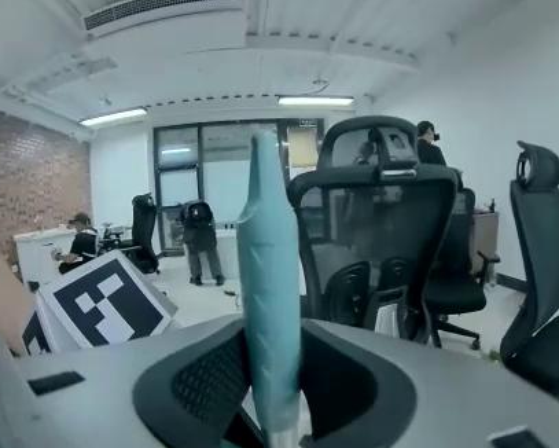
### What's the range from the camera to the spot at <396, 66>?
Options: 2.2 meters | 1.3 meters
2.2 meters

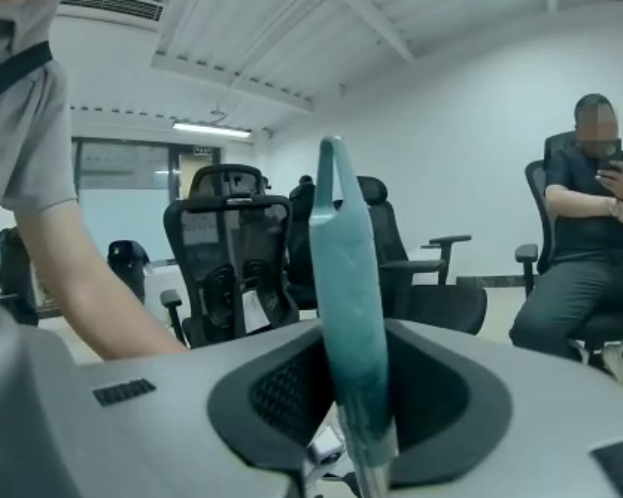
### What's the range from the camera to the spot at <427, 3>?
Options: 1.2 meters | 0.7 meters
1.2 meters

